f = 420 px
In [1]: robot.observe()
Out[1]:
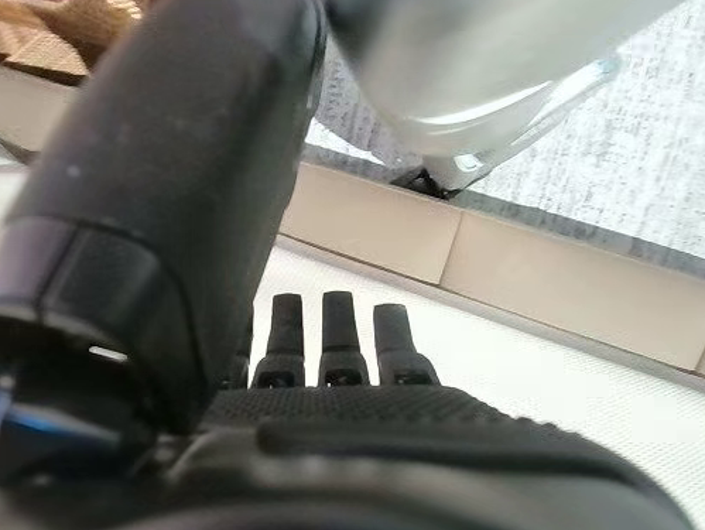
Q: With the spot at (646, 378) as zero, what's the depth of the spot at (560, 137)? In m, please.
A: Looks like 0.226 m.
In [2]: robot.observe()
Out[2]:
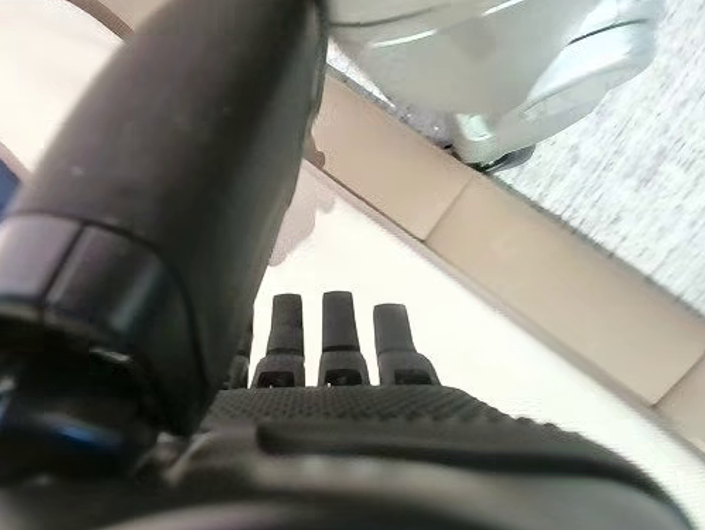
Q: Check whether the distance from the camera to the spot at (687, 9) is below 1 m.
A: Yes
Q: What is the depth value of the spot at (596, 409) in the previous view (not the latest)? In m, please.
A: Roughly 0.329 m.
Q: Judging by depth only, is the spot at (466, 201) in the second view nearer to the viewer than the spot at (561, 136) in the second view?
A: Yes
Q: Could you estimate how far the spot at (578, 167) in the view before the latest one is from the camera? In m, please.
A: It's roughly 0.601 m from the lens.
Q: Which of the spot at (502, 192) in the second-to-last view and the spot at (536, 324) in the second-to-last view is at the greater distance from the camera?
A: The spot at (502, 192) in the second-to-last view, I'd say.
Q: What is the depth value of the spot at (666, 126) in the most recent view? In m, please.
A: Roughly 0.554 m.
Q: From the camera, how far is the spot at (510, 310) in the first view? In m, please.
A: 0.404 m or so.
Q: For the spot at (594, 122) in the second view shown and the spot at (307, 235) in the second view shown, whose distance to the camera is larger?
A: I think the spot at (594, 122) in the second view shown.
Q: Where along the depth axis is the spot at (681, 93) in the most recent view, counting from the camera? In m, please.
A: It's roughly 0.548 m from the lens.
